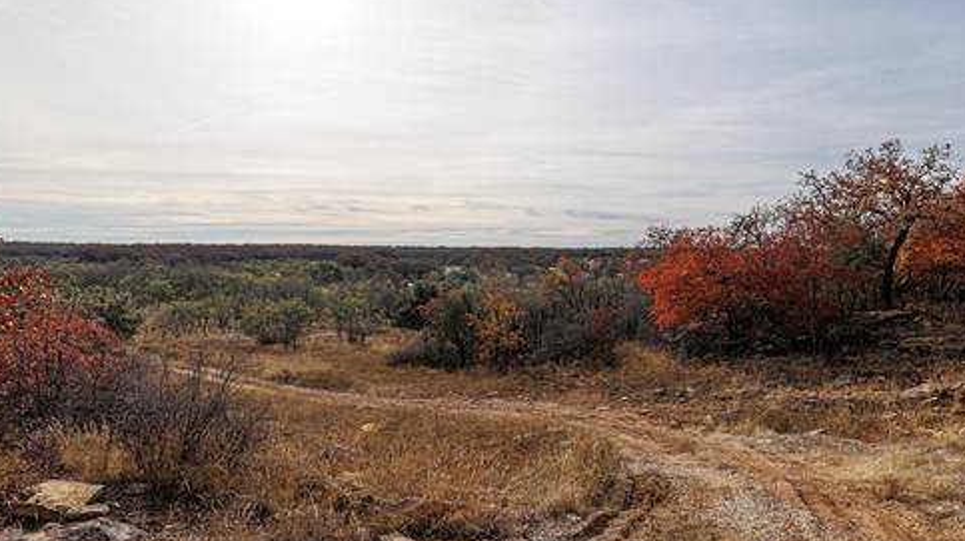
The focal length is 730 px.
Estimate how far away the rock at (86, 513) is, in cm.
631.2
